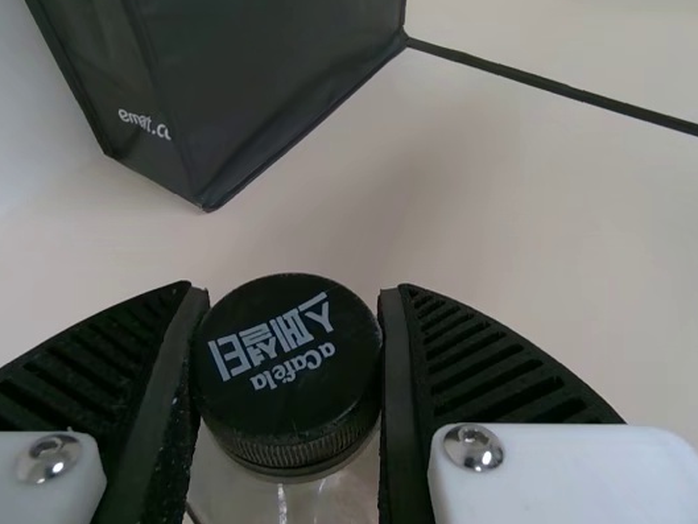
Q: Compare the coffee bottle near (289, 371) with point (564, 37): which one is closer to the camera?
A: Of the two, the coffee bottle near (289, 371) and point (564, 37), the one nearest the camera is the coffee bottle near (289, 371).
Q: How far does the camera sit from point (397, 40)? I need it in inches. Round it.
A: The camera is separated from point (397, 40) by 20 in.
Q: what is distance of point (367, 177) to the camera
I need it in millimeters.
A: The z-distance from the camera to point (367, 177) is 401 mm.
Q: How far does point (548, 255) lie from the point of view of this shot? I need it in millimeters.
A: In camera coordinates, point (548, 255) has a depth of 347 mm.
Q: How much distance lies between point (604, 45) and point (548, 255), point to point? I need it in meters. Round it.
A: Point (604, 45) and point (548, 255) sit about 0.28 m from each other.
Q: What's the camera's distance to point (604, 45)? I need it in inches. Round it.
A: The distance from the camera to point (604, 45) is 20 in.
